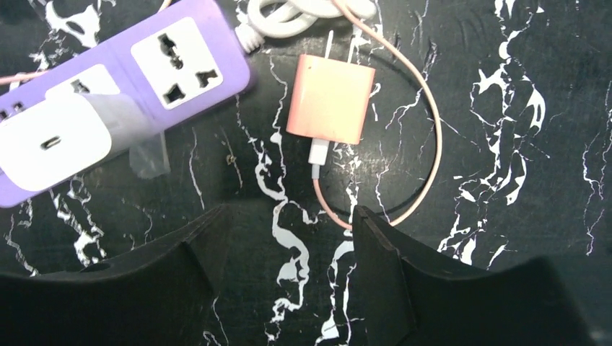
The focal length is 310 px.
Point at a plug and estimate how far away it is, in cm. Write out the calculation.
Location: (330, 97)
Endpoints: (317, 163), (338, 60)
Apparent size = √((338 − 317)² + (163 − 60)²) = 105 px
Real size ≈ 5.8 cm
Distance from the camera = focal length × real size ÷ apparent size = 310 × 5.8 ÷ 105 = 17.1 cm
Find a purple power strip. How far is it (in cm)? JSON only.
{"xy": [111, 54], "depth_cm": 15.0}
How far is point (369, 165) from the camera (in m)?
0.21
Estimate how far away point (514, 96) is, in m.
0.20
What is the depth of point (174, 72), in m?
0.15
